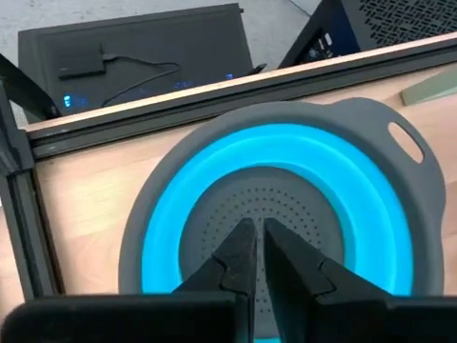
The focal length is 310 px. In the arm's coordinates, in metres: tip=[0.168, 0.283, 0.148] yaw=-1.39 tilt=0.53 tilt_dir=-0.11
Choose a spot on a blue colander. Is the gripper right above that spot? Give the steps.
Blue colander: pixel (206, 199)
Going straight down, the gripper lands at: (212, 225)
Offset right in the image ≈ -0.005 m
Offset up in the image ≈ 0.021 m
Image right, in the arm's axes = (cos(yaw), sin(yaw)) = (cos(-1.39), sin(-1.39)) = (0.180, -0.984)
Image up, in the arm's axes = (-sin(yaw), cos(yaw)) = (0.984, 0.180)
Move = offset right × image right + offset up × image up = -0.005 × (0.180, -0.984) + 0.021 × (0.984, 0.180) = (0.020, 0.009) m
New position = tip + move = (0.168, 0.283) + (0.020, 0.009) = (0.188, 0.292) m
Length of the move = √(0.020² + 0.009²) = 0.022 m
Lined up (within 0.02 m)? 0.022 ≥ 0.02, so no
